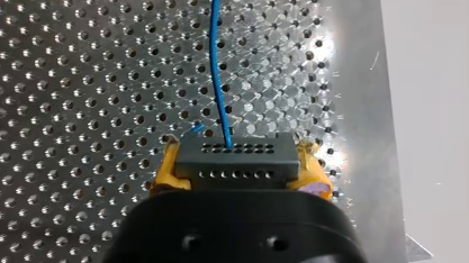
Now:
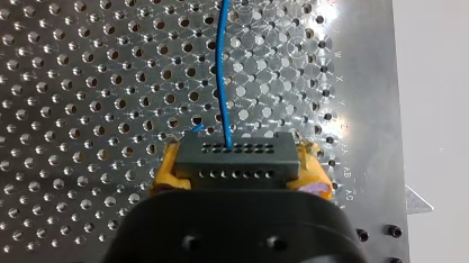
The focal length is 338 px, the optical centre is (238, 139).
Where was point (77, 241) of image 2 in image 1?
out of view
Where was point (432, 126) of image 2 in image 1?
[428, 179]
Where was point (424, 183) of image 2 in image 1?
[424, 232]
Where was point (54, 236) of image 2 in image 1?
out of view
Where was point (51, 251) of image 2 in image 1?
out of view
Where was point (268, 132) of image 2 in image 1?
hidden
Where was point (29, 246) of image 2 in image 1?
out of view
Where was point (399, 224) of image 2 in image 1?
out of view
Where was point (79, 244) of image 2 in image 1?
out of view
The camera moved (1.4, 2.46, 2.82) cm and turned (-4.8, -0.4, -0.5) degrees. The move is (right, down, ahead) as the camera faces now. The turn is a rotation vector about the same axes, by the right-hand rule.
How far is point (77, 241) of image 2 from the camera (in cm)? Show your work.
Same point in image 1: out of view, so can't triangulate
Depth by eye ≈ 29.4 cm
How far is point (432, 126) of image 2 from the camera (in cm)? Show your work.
Same point in image 1: (428, 179)
Lens distortion: small
Without the rotation = (428, 179) rotated by (4.8, 0.4, 0.5) degrees = (430, 152)
Shift in y = 152 - 126 = 26 px
Pixels from centre = 152 - 139 = 13 px
Depth = (focal length · move down - pixels from centre · move ahead) / shift = (338 · 2.46 - 13 · 2.82) / 26 = (831.48 - 36.66) / 26 = 794.82 / 26 = 30.6 cm
